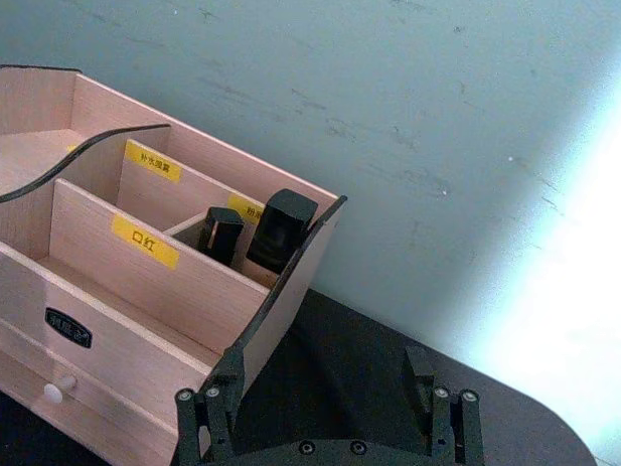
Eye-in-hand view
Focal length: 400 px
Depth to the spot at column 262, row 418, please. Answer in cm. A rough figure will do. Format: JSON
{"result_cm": 27}
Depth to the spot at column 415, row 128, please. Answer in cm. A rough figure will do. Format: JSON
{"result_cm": 37}
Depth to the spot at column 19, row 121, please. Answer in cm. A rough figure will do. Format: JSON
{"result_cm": 33}
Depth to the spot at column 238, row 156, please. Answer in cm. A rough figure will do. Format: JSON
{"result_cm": 33}
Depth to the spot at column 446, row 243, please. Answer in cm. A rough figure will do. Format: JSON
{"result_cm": 40}
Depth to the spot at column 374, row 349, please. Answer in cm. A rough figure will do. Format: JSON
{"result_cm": 38}
